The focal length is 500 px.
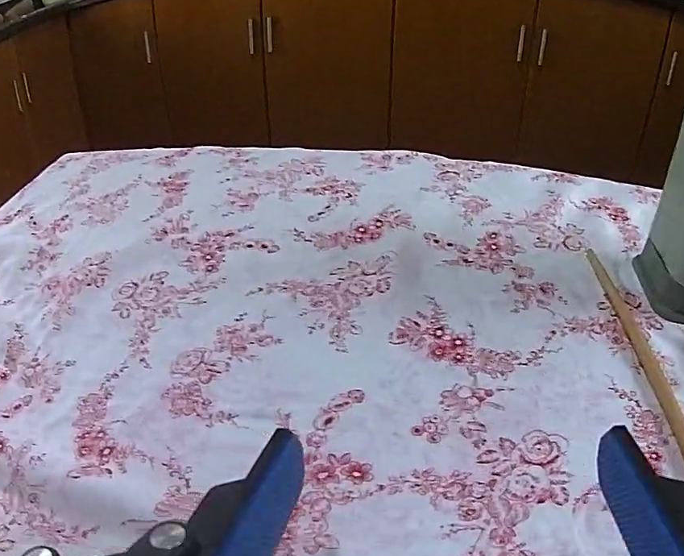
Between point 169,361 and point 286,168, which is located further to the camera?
point 286,168

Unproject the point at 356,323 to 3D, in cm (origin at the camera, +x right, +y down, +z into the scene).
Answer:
(0.7, 2.2, 24.2)

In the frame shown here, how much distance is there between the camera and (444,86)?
4.285ft

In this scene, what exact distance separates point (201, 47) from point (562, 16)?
104.6 cm

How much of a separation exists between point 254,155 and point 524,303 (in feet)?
0.83

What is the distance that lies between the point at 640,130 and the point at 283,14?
1.09 metres

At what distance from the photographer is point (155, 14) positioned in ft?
4.35

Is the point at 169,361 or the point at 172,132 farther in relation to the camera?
the point at 172,132

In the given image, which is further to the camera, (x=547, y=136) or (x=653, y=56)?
(x=547, y=136)

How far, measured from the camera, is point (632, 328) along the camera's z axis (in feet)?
0.72

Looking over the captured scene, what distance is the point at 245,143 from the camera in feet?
5.12

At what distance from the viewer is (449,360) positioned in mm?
220

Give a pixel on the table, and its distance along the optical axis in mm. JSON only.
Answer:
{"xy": [212, 311], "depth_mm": 256}

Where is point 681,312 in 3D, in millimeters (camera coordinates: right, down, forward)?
(185, 17, 226)

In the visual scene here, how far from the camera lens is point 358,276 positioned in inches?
10.67

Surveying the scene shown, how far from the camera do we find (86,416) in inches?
8.12

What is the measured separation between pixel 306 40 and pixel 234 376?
51.35 inches

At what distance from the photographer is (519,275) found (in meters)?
0.26
